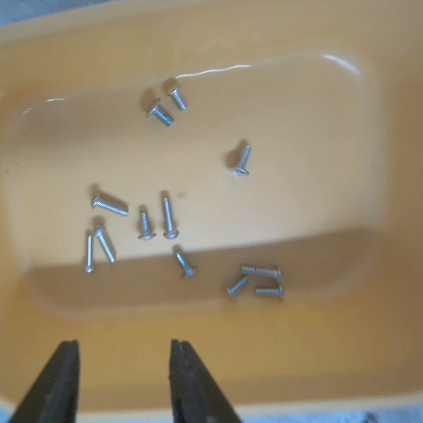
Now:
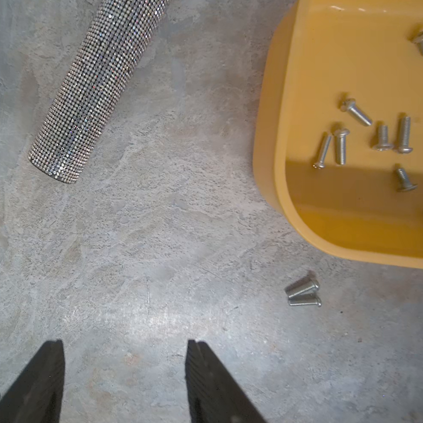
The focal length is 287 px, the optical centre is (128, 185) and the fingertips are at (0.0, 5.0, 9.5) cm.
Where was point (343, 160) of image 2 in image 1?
[113, 257]
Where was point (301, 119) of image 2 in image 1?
[57, 223]
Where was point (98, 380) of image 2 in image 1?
out of view
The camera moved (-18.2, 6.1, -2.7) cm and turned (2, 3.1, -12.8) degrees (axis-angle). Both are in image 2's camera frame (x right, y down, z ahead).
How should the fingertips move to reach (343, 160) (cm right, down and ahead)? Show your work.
In image 1: (113, 257)
Lens distortion: small
Without the rotation = (113, 257) rotated by (-2, -3.1, 12.8) degrees = (80, 261)
Disparity in x = 80 - 343 = -263 px
Pixels from centre = 80 - 128 = -48 px
Depth = (focal length * move right - pixels from centre * move ahead) / disparity = (287 * (-18.2) - (-48) * (-2.7)) / (-263) = (-5223.4 - 129.6) / (-263) = -5353 / (-263) = 20.4 cm
Right of the camera ~ 15.4 cm
Down from the camera ~ -1.6 cm
From the fingertips = (right, down, depth) - fingertips = (15.4, -1.6, 20.4) - (0.0, 5.0, 9.5) = (15.4, -6.6, 10.9) cm
Is that point where the fingertips would close? no
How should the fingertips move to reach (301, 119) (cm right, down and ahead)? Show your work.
In image 1: (57, 223)
Lens distortion: small
Without the rotation = (57, 223) rotated by (-2, -3.1, 12.8) degrees = (32, 215)
Disparity in x = 32 - 301 = -269 px
Pixels from centre = 32 - 128 = -96 px
Depth = (focal length * move right - pixels from centre * move ahead) / disparity = (287 * (-18.2) - (-96) * (-2.7)) / (-269) = (-5223.4 - 259.2) / (-269) = -5482.6 / (-269) = 20.4 cm
Right of the camera ~ 12.4 cm
Down from the camera ~ -4.4 cm
From the fingertips = (right, down, depth) - fingertips = (12.4, -4.4, 20.4) - (0.0, 5.0, 9.5) = (12.4, -9.4, 10.9) cm
Is that point where the fingertips would close? no
